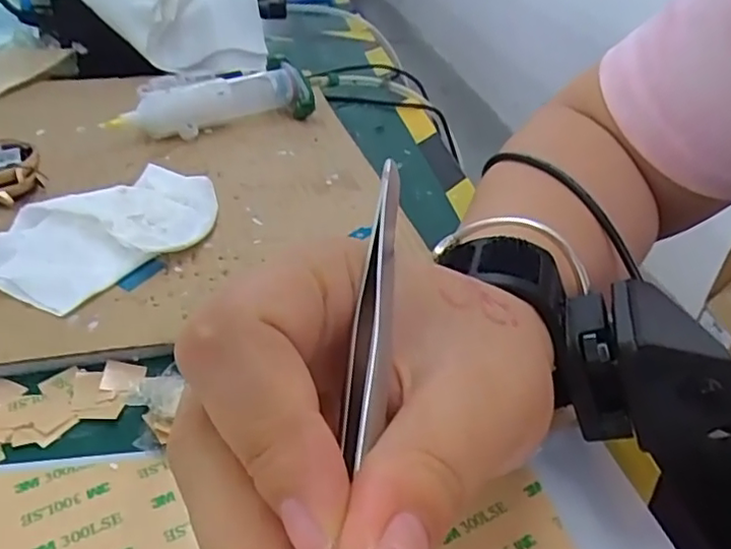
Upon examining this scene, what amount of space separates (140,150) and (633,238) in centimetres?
28.4

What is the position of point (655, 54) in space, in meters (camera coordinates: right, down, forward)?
(0.128, -0.097, 0.286)

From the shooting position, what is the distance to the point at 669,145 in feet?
0.941

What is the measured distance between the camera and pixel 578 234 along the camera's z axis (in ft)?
0.866

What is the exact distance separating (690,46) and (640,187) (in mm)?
64

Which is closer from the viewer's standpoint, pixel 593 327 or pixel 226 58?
pixel 593 327

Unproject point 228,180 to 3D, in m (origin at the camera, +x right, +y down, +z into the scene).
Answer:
(-0.078, -0.054, 0.357)

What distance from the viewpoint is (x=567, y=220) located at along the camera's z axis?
26.6cm

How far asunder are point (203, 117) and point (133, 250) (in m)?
0.158

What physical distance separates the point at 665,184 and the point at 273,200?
19.6cm

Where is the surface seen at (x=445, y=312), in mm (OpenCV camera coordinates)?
(18, 9, 145)

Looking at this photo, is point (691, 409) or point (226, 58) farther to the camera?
point (226, 58)

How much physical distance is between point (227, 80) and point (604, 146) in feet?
0.793

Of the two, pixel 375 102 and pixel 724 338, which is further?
pixel 724 338

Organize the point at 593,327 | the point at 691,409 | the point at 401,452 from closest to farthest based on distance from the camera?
1. the point at 401,452
2. the point at 691,409
3. the point at 593,327

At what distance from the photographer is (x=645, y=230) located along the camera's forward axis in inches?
12.16

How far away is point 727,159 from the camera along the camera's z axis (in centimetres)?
27.7

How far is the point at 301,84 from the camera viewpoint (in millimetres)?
436

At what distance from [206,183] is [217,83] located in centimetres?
11.1

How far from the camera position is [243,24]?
0.549 meters

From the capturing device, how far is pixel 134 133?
1.284ft

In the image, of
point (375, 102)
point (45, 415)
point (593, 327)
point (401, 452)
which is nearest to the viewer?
point (401, 452)

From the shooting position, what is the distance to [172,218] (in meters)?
0.305
